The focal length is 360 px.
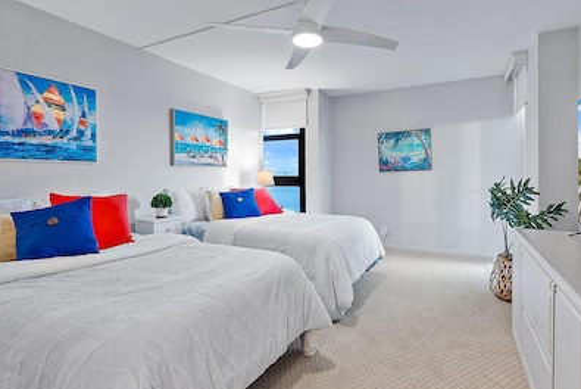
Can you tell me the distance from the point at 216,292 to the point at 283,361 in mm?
998

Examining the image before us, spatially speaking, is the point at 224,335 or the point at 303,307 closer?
the point at 224,335

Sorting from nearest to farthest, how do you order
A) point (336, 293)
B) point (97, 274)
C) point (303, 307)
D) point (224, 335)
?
1. point (224, 335)
2. point (97, 274)
3. point (303, 307)
4. point (336, 293)

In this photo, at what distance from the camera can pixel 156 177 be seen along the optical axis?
155 inches

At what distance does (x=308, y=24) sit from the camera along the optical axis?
2.36 m

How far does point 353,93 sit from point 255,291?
4.72 meters

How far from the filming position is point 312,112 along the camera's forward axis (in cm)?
548

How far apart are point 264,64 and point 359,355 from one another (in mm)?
3237

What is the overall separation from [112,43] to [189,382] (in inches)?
128

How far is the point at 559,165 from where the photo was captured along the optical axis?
10.7 feet

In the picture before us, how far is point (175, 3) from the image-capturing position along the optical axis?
271cm

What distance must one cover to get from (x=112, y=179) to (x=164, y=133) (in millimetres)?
851

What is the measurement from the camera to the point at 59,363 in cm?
115

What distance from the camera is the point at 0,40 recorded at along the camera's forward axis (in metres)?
2.54

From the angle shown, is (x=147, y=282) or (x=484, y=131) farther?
(x=484, y=131)

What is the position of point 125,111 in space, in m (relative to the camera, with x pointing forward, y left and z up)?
(3.54, 1.66, 0.84)

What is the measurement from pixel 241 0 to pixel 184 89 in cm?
188

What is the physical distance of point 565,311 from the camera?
54.9 inches

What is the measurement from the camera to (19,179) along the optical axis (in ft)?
8.89

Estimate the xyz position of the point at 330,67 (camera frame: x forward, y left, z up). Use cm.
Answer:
(439, -47, 157)

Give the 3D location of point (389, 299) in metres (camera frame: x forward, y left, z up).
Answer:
(3.49, -0.92, -0.99)

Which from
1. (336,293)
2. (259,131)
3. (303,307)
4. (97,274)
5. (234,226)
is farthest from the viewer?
(259,131)

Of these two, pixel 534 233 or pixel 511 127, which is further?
pixel 511 127
